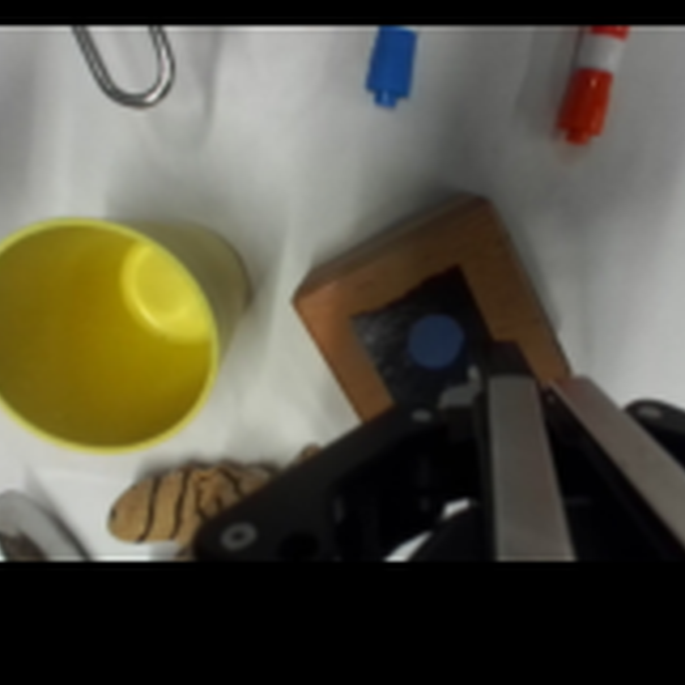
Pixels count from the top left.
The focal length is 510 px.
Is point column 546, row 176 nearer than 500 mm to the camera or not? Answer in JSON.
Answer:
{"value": true}
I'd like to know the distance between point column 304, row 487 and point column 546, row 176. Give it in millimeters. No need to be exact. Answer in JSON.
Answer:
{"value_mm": 188}
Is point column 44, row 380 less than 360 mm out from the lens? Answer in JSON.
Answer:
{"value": true}
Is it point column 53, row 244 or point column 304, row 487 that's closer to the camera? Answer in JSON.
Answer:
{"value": "point column 304, row 487"}
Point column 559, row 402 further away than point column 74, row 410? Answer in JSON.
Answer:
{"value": false}
